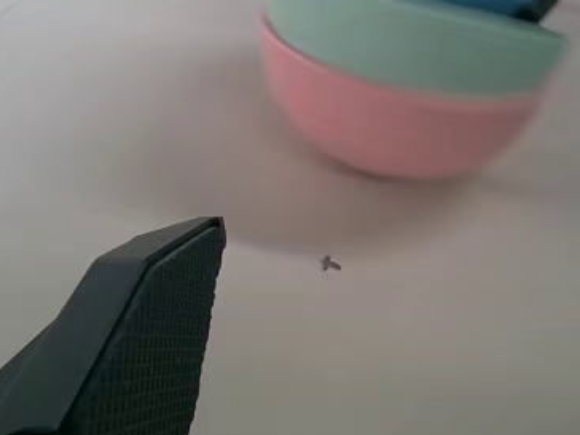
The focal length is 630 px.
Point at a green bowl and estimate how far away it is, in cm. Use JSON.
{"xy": [391, 39], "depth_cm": 22.6}
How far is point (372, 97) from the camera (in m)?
0.243
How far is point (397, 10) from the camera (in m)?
0.219
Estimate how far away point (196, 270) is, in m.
0.088
